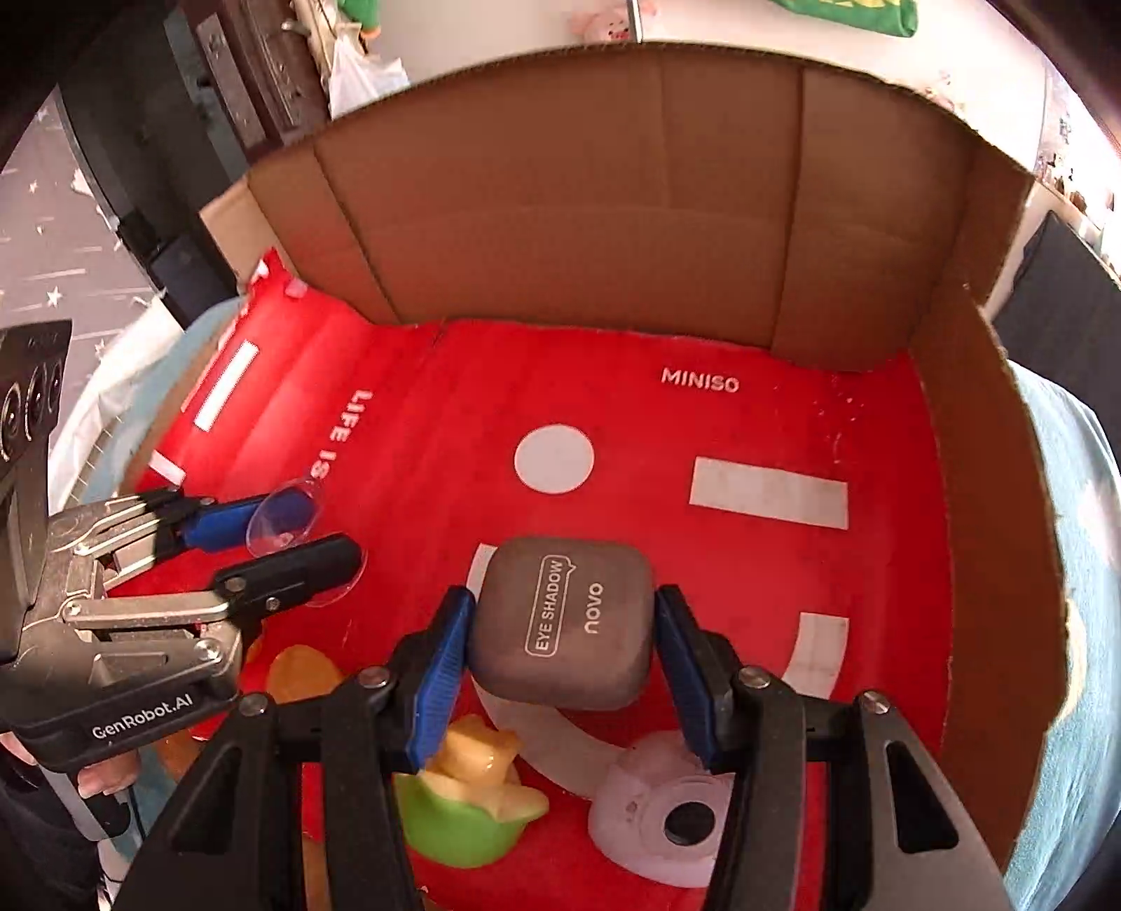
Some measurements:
> If the arm was aimed at the cup but stopped at the liner, on which side of its target did it miss, right or left?
right
> After turning this image a quarter turn counterclockwise, is the cup above or below the liner?
below
